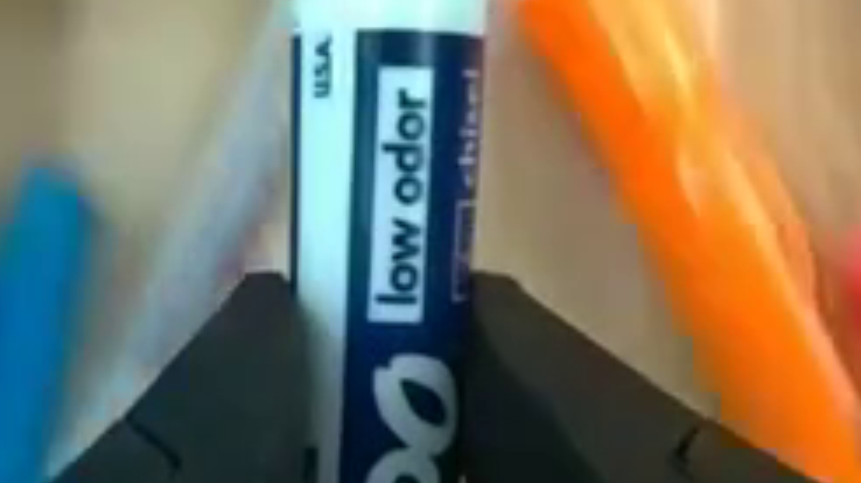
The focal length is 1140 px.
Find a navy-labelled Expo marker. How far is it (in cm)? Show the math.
Location: (386, 229)
Endpoints: (293, 282), (468, 285)
Size in pixels = √((468 − 293)² + (285 − 282)²) = 175 px
Real size ≈ 1.4 cm
Depth = focal length × real size ÷ size in pixels = 1140 × 1.4 ÷ 175 = 9.1 cm
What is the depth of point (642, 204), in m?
0.133
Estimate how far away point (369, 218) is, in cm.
9.0
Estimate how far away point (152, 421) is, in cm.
7.5
